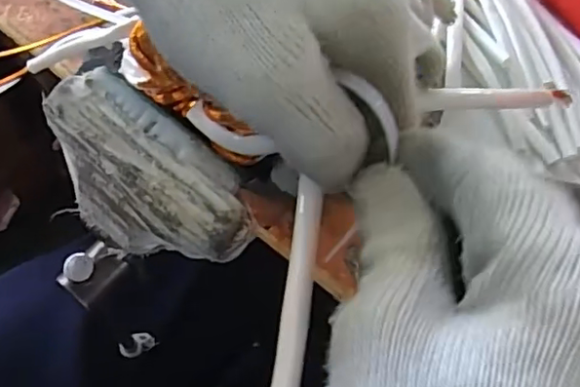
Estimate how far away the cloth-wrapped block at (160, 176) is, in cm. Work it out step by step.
Edges: (47, 96), (241, 253)
Real size ≈ 10.9 cm
Size in pixels = √((241 - 47)² + (253 - 96)²) = 250 px
Focal length ≈ 590 px
Depth = focal length · real size / size in pixels = 590 · 10.9 / 250 = 25.7 cm
